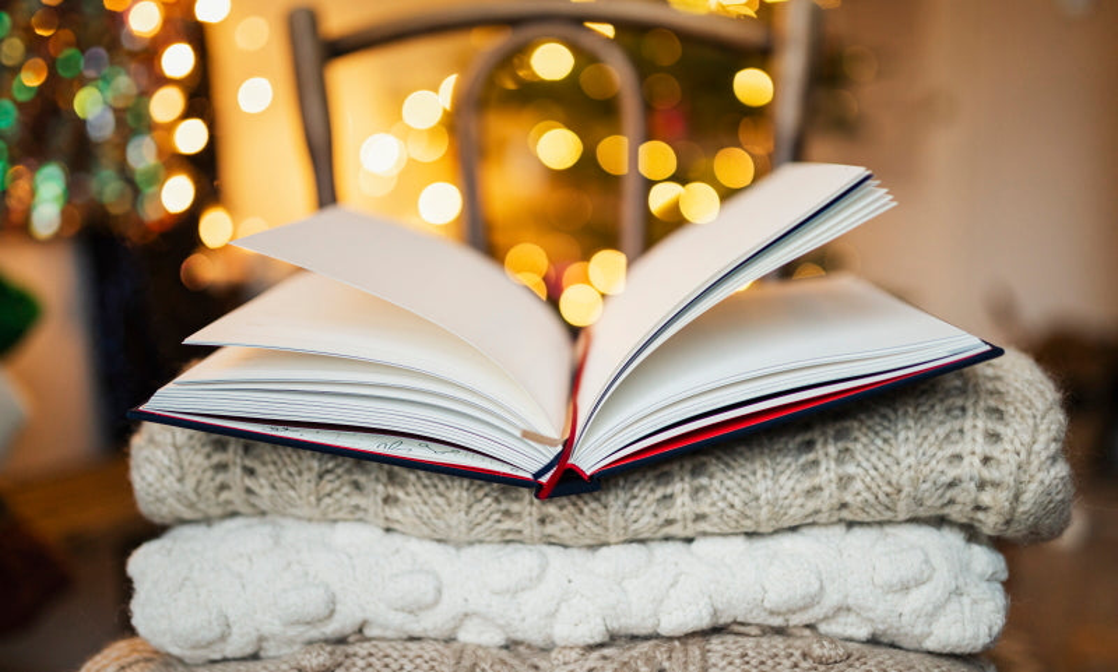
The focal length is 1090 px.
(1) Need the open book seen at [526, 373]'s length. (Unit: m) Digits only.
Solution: 0.301
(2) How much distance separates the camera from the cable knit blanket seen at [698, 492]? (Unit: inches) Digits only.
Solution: 15.7
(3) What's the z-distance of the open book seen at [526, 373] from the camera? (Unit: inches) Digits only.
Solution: 15.1
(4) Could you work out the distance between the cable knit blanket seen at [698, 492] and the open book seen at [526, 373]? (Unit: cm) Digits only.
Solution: 7.7
